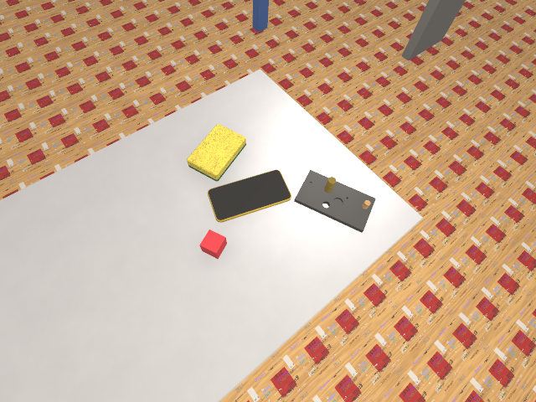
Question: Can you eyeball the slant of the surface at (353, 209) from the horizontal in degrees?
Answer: 0

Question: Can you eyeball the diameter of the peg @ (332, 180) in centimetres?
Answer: 1.5

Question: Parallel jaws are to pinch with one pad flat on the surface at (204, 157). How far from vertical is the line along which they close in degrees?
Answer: 0

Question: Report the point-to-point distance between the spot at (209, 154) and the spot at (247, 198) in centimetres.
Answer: 12.0

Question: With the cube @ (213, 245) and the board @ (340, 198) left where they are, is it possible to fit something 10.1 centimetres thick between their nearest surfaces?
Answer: Yes.

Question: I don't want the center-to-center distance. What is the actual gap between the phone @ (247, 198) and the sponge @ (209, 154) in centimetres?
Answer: 1.5

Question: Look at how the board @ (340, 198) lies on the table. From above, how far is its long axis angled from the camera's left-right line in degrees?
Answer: 27

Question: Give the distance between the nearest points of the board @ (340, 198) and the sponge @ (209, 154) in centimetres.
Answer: 14.9

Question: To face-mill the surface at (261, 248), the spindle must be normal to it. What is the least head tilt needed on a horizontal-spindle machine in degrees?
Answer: 90

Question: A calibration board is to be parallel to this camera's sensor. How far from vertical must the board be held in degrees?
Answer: 62

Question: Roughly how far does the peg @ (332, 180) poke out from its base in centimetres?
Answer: 3.6

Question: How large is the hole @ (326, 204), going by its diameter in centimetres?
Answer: 1.4

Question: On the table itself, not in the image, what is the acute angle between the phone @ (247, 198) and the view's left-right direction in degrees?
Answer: 21

